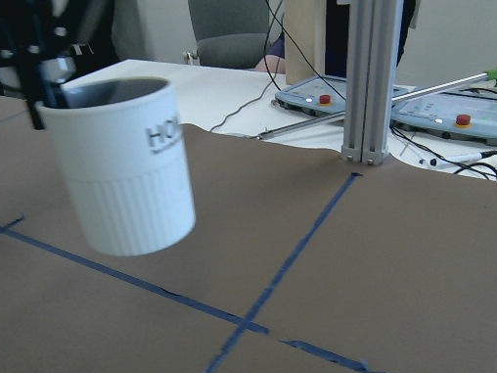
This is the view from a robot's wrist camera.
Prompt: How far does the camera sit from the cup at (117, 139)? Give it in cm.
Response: The camera is 27.8 centimeters from the cup at (117, 139).

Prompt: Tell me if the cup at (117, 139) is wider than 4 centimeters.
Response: yes

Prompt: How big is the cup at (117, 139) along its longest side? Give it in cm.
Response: I'd say 12.4 centimeters.

